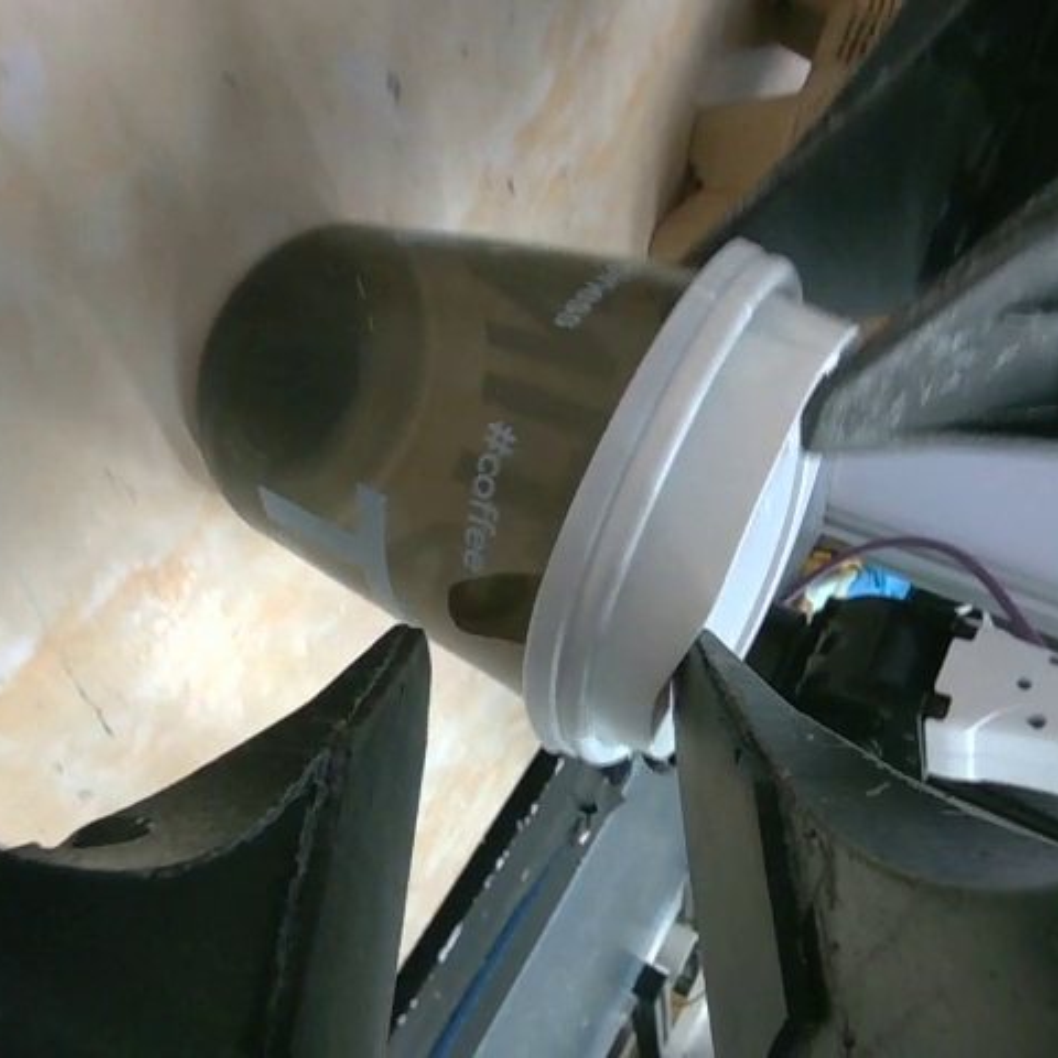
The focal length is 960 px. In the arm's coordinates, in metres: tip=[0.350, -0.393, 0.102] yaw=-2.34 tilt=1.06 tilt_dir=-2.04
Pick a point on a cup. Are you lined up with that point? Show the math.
Cup: pixel (402, 452)
Where the gripper would land if lowered vertically: (319, 560)
Error right in the picture ≈ 0.001 m
Error up in the picture ≈ 0.028 m
Picture right, in the arm's axes = (cos(yaw), sin(yaw)) = (cos(-2.34), sin(-2.34)) = (-0.696, -0.718)
Picture up, in the arm's axes = (-sin(yaw), cos(yaw)) = (0.718, -0.696)
Move = error right * picture right + error up * picture up = 0.001 * (-0.696, -0.718) + 0.028 * (0.718, -0.696) = (0.019, -0.020) m
Target = tip + move = (0.350, -0.393) + (0.019, -0.020) = (0.369, -0.413) m
Distance to move = sqrt(0.019^2 + (-0.020)^2) = 0.028 m
Lined up (within 0.02 m)? 0.028 >= 0.02, so no
